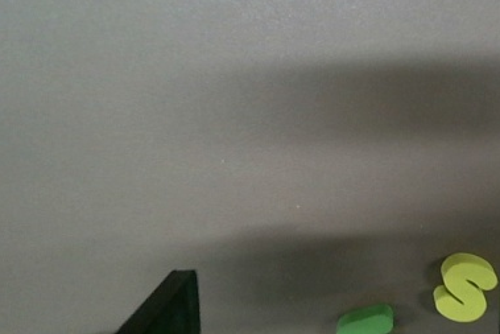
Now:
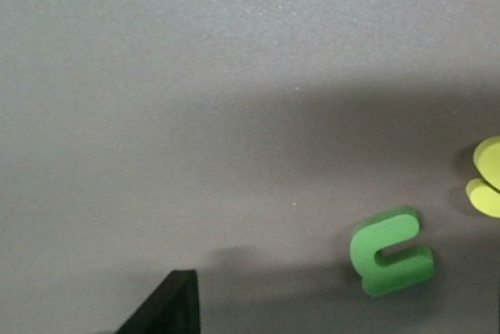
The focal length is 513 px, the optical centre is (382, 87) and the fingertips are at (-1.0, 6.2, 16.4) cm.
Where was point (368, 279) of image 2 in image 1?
out of view
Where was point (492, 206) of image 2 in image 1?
[453, 312]
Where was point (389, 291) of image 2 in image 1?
out of view
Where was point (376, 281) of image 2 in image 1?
out of view
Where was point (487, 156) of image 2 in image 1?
[452, 272]
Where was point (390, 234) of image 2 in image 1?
[368, 330]
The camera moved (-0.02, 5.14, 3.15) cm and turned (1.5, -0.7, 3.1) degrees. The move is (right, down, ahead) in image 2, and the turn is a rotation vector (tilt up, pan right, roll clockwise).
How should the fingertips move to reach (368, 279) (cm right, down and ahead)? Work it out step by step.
Same point in image 1: out of view, so can't triangulate
Depth ≈ 16.1 cm
Right of the camera = (x - centre x) · depth / focal length = (368 - 382) · 16.1 / 513 = -0.4 cm
Down from the camera = (y - centre y) · depth / focal length = (279 - 87) · 16.1 / 513 = 6.0 cm
From the fingertips = (right, down, depth) - fingertips = (-0.4, 6.0, 16.1) - (-1.0, 6.2, 16.4) = (0.6, -0.2, -0.3) cm
Would closing now pinch that exact spot? yes
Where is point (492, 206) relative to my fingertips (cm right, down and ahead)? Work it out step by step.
Same point in image 1: (453, 312)
Lens distortion: small
Corrected for the turn = (453, 312) rotated by (-1.5, 0.7, -3.1) degrees = (473, 324)
Disparity in y = 324 - 206 = 118 px
Pixels from centre = 324 - 87 = 237 px
Depth = (focal length · move down - pixels from centre · move ahead) / disparity = (513 · 5.14 - 237 · 3.15) / 118 = (2636.82 - 746.55) / 118 = 1890.27 / 118 = 16.0 cm
Right of the camera = (x - centre x) · depth / focal length = (492 - 382) · 16.0 / 513 = 3.4 cm
Down from the camera = (y - centre y) · depth / focal length = (206 - 87) · 16.0 / 513 = 3.7 cm
From the fingertips = (right, down, depth) - fingertips = (3.4, 3.7, 16.0) - (-1.0, 6.2, 16.4) = (4.4, -2.5, -0.4) cm
Would closing now pinch that exact spot? no
